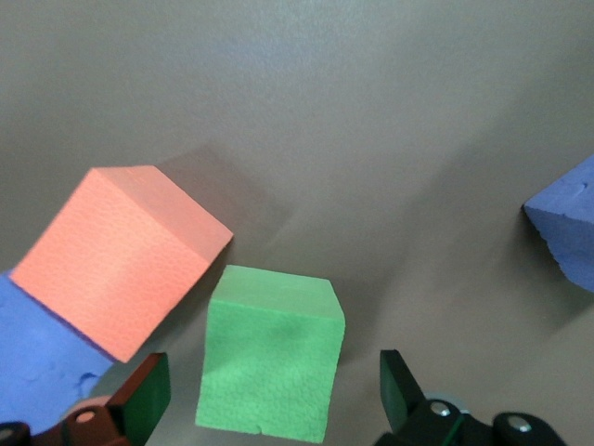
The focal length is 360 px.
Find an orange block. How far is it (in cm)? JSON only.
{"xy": [126, 246], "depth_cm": 14.1}
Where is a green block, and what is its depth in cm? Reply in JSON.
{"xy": [275, 325], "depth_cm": 15.2}
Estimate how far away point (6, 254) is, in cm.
20.7
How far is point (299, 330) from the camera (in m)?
0.152
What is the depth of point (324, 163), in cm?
19.9
